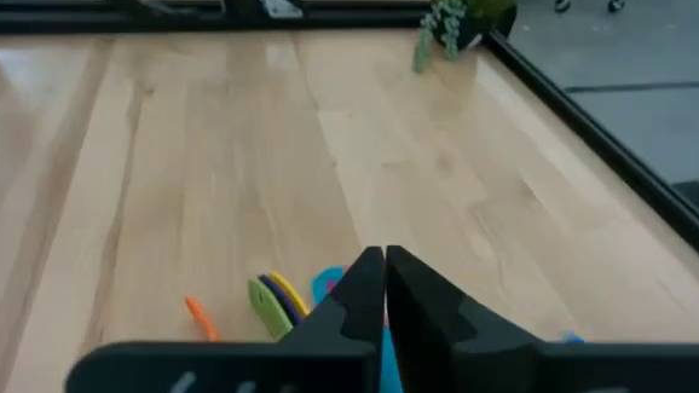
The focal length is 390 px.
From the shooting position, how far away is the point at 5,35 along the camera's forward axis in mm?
489

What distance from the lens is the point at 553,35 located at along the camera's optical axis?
110.55 inches

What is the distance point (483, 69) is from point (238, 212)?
414mm

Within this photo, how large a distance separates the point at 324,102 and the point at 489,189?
20.9 centimetres

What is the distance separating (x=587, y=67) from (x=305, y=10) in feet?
8.416

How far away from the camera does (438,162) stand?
1.328ft

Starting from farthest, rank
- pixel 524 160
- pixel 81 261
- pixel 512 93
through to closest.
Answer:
pixel 512 93 > pixel 524 160 > pixel 81 261

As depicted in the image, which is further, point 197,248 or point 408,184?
point 408,184

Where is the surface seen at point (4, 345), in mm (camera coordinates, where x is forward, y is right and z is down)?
(238, -215, 92)

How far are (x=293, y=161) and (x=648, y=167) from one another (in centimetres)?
36.7

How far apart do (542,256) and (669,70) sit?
3087 mm

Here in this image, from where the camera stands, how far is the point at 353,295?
0.243 ft

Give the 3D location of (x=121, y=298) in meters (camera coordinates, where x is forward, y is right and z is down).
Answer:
(0.267, -0.158, 0.070)

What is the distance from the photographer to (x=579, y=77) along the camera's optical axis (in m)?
2.394

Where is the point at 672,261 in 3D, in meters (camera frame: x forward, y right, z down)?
(0.347, 0.286, 0.058)

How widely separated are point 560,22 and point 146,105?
3388mm

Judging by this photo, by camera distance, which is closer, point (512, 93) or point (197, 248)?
point (197, 248)

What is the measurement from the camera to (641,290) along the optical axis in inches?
12.62

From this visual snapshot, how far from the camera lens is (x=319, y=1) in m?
0.612

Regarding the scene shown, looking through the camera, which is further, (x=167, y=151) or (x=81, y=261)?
(x=167, y=151)

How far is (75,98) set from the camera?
41.4 cm

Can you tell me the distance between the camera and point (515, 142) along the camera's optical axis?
0.445m

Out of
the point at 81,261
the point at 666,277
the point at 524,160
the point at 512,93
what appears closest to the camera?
the point at 81,261
